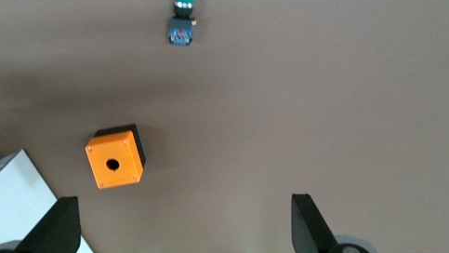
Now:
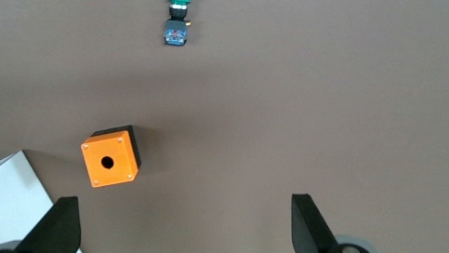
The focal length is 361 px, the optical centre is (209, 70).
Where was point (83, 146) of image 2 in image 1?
[87, 148]
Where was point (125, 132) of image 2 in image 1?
[130, 133]
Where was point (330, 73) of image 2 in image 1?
[339, 71]
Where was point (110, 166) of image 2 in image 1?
[115, 167]
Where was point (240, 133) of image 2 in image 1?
[246, 131]
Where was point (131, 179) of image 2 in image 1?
[137, 179]
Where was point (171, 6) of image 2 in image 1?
[176, 4]
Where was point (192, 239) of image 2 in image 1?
[197, 231]
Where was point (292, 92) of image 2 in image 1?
[300, 91]
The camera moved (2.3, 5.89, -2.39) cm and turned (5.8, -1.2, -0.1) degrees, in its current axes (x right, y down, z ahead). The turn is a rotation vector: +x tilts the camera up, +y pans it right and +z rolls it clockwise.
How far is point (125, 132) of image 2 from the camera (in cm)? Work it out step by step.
Same point in image 1: (130, 133)
Lens distortion: small
With the camera's turn undone = (130, 133) rotated by (-5.8, 1.2, 0.1) degrees = (136, 171)
Shift in y = 171 - 132 = 39 px
Pixels from centre = 171 - 70 = 101 px
Depth = (focal length * move down - pixels from centre * move ahead) / shift = (361 * 5.89 - 101 * (-2.39)) / 39 = (2126.29 - (-241.39)) / 39 = 2367.68 / 39 = 60.7 cm
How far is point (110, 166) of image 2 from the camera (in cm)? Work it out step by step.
Same point in image 1: (115, 167)
Lens distortion: small
With the camera's turn undone = (115, 167) rotated by (-5.8, 1.2, 0.1) degrees = (120, 207)
Shift in y = 207 - 166 = 41 px
Pixels from centre = 207 - 70 = 137 px
Depth = (focal length * move down - pixels from centre * move ahead) / shift = (361 * 5.89 - 137 * (-2.39)) / 41 = (2126.29 - (-327.43)) / 41 = 2453.72 / 41 = 59.8 cm
